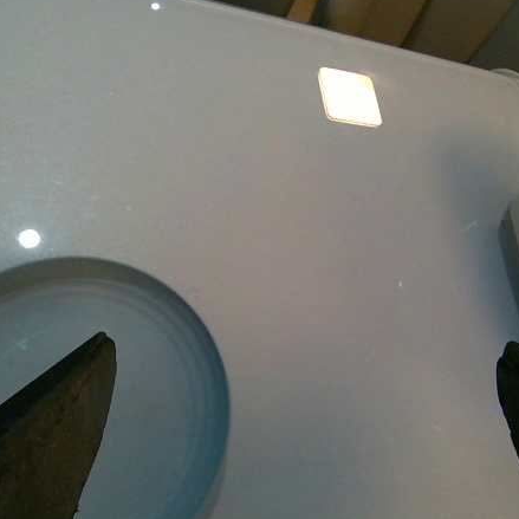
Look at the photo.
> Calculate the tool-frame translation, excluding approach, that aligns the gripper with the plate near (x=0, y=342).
6.9 inches left, then 5.1 inches down.
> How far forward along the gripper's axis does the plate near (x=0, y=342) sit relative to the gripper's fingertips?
6.1 inches.
